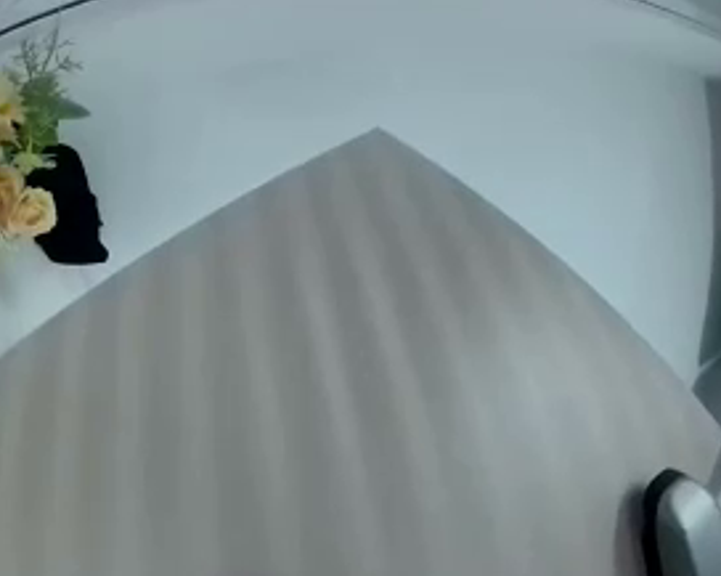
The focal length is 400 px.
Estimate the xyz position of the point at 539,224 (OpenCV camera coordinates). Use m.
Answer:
(0.410, -0.156, 0.928)

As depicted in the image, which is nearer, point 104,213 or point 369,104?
point 104,213

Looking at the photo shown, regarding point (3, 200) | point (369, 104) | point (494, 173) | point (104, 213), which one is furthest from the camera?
point (494, 173)

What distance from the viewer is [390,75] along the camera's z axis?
72.4cm

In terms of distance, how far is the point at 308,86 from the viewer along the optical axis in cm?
66.9

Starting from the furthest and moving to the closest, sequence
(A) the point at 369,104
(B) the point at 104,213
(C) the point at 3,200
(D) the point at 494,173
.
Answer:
(D) the point at 494,173 → (A) the point at 369,104 → (B) the point at 104,213 → (C) the point at 3,200

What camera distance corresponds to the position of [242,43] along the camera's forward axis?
0.585 metres

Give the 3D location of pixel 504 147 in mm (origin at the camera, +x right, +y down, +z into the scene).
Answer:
(302, -300, 851)

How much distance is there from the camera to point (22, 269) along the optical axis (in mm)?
354

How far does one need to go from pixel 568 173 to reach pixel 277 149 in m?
0.680

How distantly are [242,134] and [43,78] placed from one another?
0.391m

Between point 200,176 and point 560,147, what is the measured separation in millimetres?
779

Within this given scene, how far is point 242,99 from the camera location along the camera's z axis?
0.630 meters

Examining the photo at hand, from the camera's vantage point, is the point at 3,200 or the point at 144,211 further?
the point at 144,211

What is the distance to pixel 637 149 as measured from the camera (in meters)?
1.037

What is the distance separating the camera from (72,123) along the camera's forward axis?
52.3 centimetres

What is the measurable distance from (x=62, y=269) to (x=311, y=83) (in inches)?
19.35

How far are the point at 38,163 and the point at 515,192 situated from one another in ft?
2.806

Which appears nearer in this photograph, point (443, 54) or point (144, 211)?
point (144, 211)

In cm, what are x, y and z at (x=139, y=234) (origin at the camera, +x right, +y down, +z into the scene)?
(-35.0, -10.0, 59.8)

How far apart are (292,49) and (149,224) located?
0.367 metres

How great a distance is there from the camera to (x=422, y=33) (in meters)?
0.721

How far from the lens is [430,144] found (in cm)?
77.9
